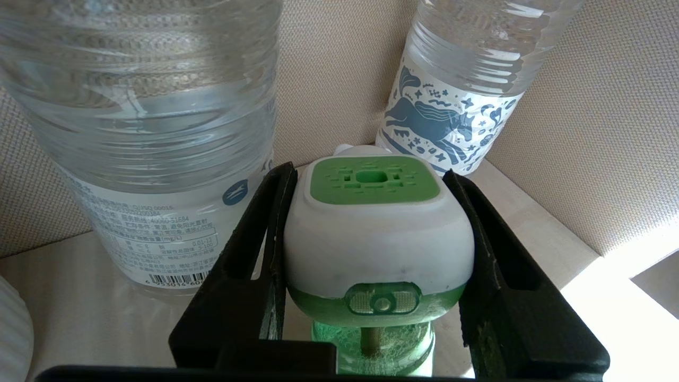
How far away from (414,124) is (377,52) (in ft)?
0.161

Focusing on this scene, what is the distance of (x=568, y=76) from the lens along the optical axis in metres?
0.198

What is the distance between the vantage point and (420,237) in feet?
0.266

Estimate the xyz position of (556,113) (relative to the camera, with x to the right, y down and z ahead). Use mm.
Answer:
(133, -49, 210)

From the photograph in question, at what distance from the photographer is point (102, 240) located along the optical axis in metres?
0.123

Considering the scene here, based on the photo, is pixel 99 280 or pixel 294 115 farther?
pixel 294 115

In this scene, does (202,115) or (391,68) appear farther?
(391,68)

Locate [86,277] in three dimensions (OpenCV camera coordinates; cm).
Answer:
(-12.0, 4.0, 15.8)

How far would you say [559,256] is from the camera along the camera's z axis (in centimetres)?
20.5

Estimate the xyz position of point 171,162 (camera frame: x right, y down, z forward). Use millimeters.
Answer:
(-47, -8, 94)

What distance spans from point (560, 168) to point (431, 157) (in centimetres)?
9.2

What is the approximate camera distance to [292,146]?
8.39 inches

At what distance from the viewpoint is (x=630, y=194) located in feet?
0.628

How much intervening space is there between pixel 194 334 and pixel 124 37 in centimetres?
6.4

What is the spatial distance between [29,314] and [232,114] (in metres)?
0.134

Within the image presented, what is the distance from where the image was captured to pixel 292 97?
0.188m

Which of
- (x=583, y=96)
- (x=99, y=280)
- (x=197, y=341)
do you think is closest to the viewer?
(x=197, y=341)

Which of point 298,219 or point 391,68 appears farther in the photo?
point 391,68

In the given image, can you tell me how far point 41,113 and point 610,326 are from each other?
0.248m

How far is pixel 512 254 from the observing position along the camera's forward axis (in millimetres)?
85

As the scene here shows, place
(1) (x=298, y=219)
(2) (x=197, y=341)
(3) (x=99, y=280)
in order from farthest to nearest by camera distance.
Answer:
1. (3) (x=99, y=280)
2. (1) (x=298, y=219)
3. (2) (x=197, y=341)

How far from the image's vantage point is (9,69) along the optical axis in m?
0.074
